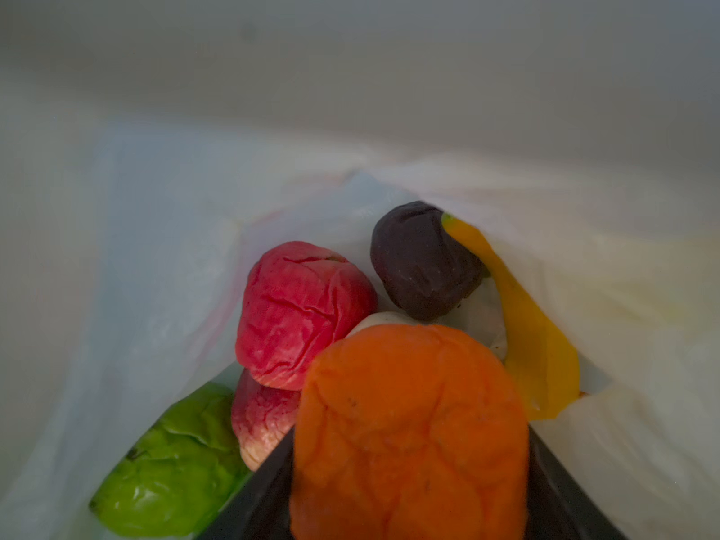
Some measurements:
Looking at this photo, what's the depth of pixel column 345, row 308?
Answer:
Roughly 139 mm from the viewpoint.
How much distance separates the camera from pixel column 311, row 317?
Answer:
Roughly 139 mm.
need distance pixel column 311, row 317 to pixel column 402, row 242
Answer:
It comes to 52 mm.
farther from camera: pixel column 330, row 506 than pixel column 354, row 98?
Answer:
No.
